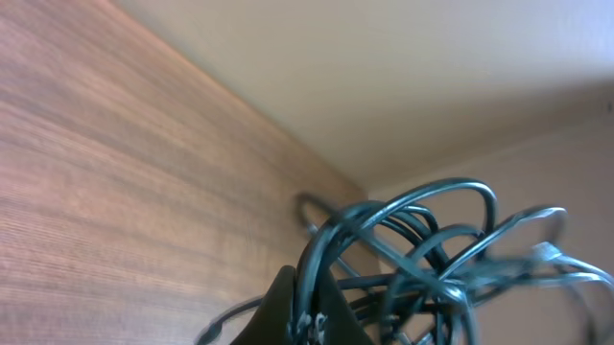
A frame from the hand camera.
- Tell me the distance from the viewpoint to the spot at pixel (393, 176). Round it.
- 96 centimeters, roughly.
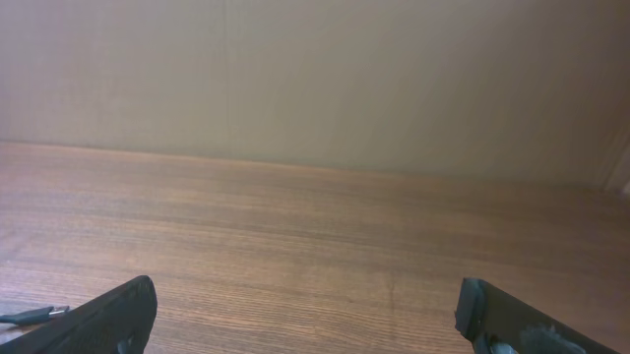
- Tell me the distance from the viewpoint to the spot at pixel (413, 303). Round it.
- 33 centimeters, roughly.
